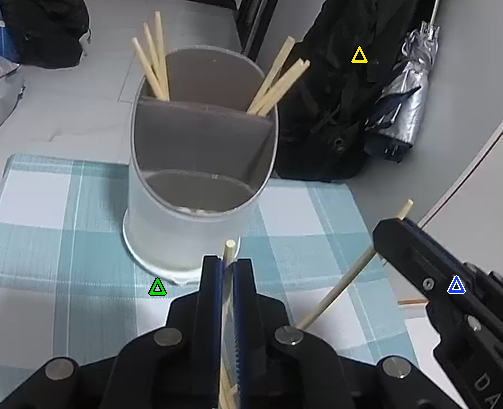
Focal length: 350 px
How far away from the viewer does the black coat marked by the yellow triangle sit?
From the viewpoint of this photo, the black coat marked by the yellow triangle is 0.459 m away.
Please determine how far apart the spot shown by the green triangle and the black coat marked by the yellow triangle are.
The Euclidean distance from the spot shown by the green triangle to the black coat marked by the yellow triangle measures 0.413 m.
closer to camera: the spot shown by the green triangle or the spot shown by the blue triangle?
From the camera's viewpoint, the closer of the spot shown by the green triangle and the spot shown by the blue triangle is the spot shown by the blue triangle.
